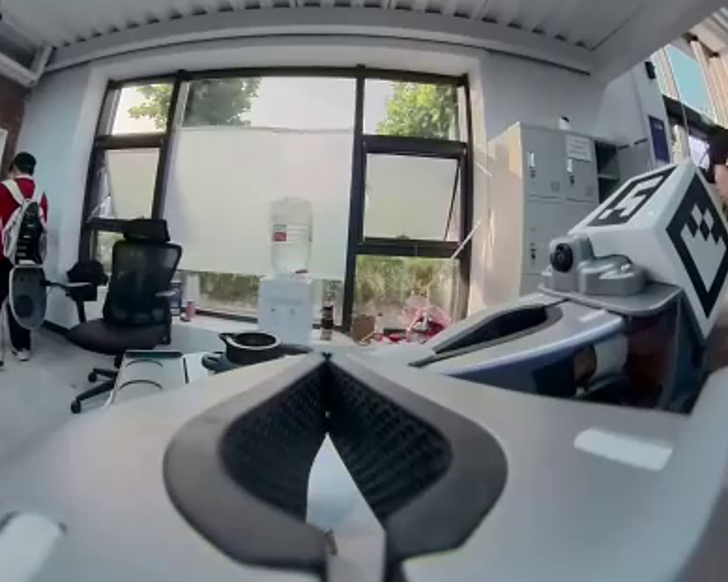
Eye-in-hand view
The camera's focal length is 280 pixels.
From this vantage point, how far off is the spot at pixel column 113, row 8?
Approximately 0.96 metres.
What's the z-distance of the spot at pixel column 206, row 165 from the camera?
Approximately 1.95 metres.
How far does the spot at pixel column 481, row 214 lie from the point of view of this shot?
Approximately 1.95 metres.
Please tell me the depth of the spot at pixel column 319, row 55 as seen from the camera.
Approximately 1.69 metres.
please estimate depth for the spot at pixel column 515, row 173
Approximately 1.50 metres.
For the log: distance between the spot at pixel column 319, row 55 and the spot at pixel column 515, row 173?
Approximately 1.70 metres.
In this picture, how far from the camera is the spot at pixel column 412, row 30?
Approximately 1.51 metres.
